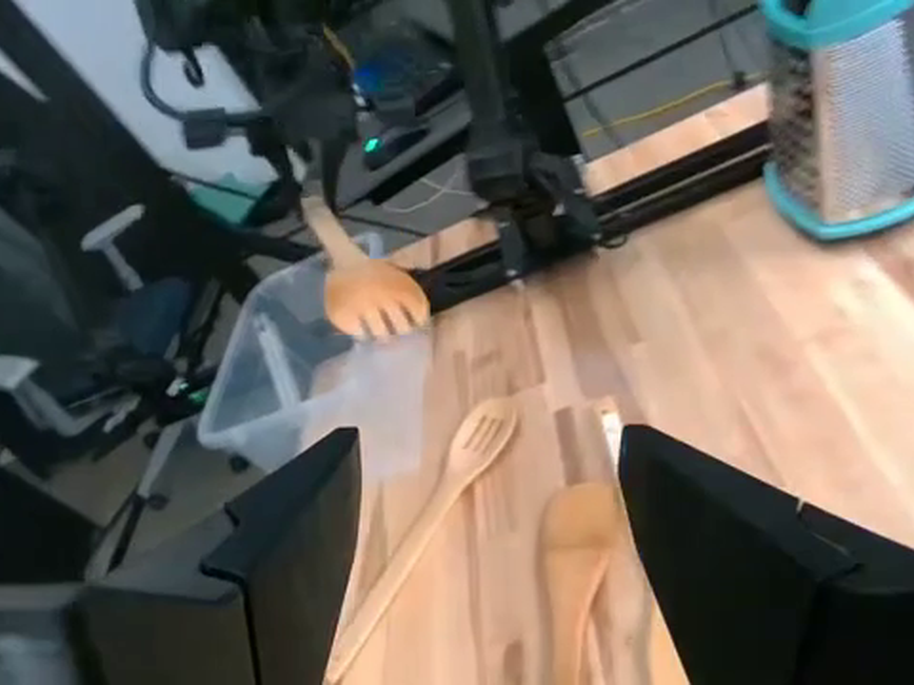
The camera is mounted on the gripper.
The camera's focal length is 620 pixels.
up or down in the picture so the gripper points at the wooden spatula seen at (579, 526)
Down
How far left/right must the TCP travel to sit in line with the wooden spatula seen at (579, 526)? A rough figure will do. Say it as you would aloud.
Ten centimetres to the right
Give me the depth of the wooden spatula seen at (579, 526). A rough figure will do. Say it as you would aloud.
Fifty-one centimetres
